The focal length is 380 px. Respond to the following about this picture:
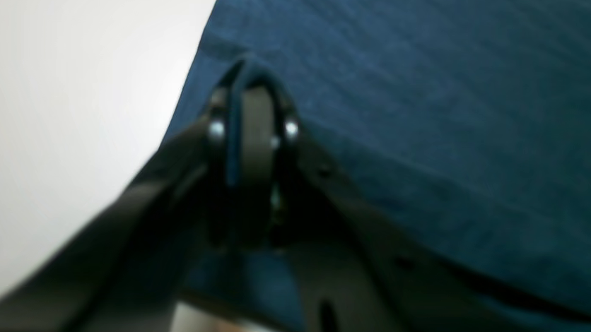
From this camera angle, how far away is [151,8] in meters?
0.20

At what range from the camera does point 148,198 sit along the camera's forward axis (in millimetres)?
71

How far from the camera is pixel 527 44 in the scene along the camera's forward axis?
0.24 m

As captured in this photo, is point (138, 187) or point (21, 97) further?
point (21, 97)

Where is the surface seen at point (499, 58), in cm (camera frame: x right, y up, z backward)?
(11.4, 6.1, -23.0)

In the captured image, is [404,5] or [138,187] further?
[404,5]

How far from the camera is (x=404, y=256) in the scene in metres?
0.07

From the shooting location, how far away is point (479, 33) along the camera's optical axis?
23.1 cm

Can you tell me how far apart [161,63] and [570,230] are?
0.721 ft

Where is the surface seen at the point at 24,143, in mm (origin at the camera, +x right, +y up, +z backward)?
(-127, 10, -163)

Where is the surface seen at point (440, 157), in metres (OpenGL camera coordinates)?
(0.071, 0.005, -0.204)

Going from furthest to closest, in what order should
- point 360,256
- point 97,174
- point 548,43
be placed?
1. point 548,43
2. point 97,174
3. point 360,256

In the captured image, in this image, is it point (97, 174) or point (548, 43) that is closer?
point (97, 174)

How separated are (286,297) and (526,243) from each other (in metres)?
0.12

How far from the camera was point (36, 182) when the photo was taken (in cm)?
15.9

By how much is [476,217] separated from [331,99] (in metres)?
0.09

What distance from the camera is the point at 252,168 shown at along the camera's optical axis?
9.7cm

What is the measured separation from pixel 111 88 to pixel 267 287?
0.395 ft

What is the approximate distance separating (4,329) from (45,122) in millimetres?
156

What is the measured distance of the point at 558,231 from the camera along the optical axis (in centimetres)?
20.6

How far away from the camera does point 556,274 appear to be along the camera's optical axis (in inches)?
7.74

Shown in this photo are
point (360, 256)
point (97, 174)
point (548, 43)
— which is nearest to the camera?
point (360, 256)
